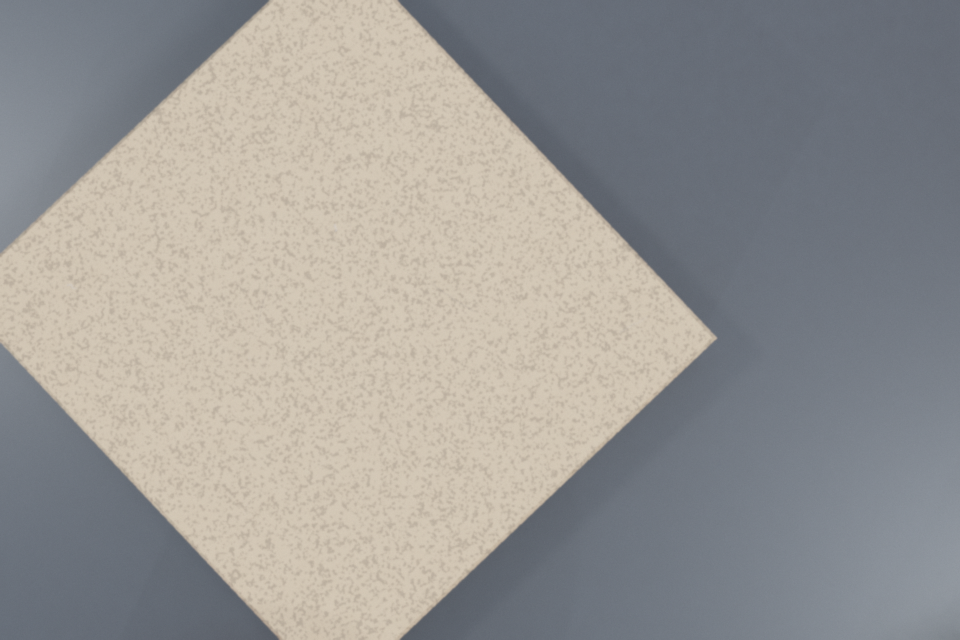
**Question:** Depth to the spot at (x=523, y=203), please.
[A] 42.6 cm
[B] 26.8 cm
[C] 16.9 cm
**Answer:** B

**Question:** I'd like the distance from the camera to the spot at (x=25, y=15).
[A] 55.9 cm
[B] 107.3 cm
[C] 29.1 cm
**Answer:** C

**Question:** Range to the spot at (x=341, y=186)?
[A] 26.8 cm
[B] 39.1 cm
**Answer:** A

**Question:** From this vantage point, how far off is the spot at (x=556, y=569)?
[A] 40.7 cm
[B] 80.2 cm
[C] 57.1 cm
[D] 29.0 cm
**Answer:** D

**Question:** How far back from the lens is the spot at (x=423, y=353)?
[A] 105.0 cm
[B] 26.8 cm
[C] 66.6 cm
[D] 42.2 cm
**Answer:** B

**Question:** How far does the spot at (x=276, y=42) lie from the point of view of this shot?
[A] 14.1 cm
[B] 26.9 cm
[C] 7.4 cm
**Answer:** B

